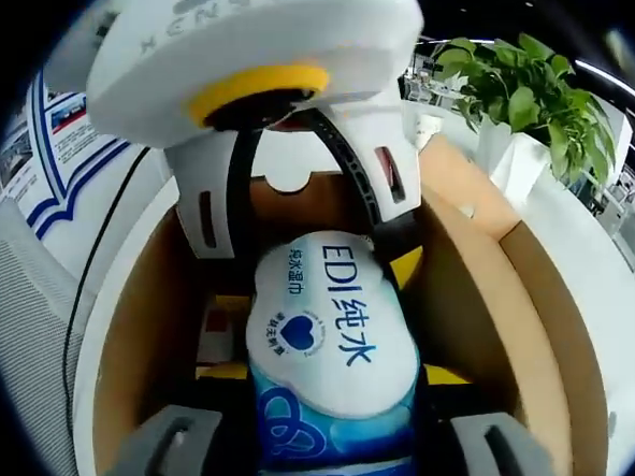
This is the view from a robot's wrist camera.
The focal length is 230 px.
In the actual world, the point at (x=428, y=343) is how far from the point at (x=183, y=236)?
=> About 157 millimeters apart.
Taking 200 millimeters as the threshold, is the point at (x=428, y=343) beyond it from the camera?
=> No
Given the point at (x=183, y=236) and the point at (x=388, y=292), return the one closer to the camera.
=> The point at (x=388, y=292) is closer.
Is the point at (x=412, y=397) nearer the camera than the point at (x=501, y=110) is?
=> Yes
Which is the more faraway one, the point at (x=284, y=225) or the point at (x=430, y=269)?
=> I think the point at (x=284, y=225).
